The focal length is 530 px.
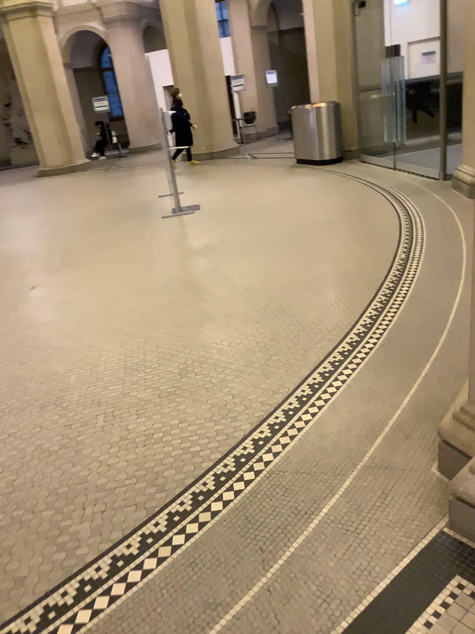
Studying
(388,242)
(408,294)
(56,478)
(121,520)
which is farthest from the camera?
(388,242)

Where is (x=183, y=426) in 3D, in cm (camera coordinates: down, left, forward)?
(54, 25, 244)

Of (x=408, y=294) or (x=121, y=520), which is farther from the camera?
(x=408, y=294)

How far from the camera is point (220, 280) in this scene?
431 cm

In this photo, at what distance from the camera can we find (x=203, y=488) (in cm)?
202

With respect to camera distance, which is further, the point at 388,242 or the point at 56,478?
the point at 388,242

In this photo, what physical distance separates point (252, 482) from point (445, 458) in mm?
717

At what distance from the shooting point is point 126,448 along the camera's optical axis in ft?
7.64

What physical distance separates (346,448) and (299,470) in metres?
0.23

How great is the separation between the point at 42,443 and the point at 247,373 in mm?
1066

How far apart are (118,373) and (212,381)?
590mm

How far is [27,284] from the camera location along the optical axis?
493 cm

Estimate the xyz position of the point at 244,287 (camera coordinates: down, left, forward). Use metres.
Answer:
(-0.18, -0.07, 4.07)

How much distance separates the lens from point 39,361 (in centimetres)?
332

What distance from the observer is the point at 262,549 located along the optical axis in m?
1.70

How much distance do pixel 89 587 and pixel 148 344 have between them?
1802mm

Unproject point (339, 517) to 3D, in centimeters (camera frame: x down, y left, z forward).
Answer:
(70, -35, 178)

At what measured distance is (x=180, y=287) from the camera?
14.0 feet

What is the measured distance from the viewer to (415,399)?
7.75ft

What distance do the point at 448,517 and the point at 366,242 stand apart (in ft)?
10.8

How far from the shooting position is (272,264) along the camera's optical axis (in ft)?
14.7

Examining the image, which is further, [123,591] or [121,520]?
[121,520]

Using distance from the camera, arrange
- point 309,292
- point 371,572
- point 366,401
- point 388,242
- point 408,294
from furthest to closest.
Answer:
1. point 388,242
2. point 309,292
3. point 408,294
4. point 366,401
5. point 371,572
